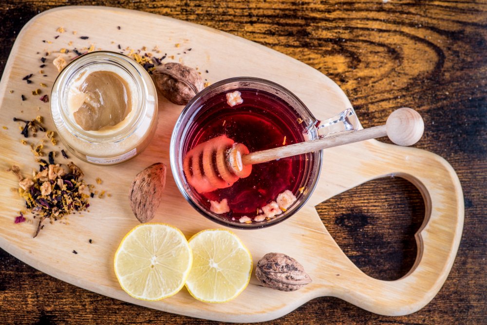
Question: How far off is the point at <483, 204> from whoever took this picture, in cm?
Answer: 43.9 centimetres.

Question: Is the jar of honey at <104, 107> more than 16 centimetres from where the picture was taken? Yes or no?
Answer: yes

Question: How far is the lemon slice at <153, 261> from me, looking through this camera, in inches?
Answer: Maybe 15.2 inches.

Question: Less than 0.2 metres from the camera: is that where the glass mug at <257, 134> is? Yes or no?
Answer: no

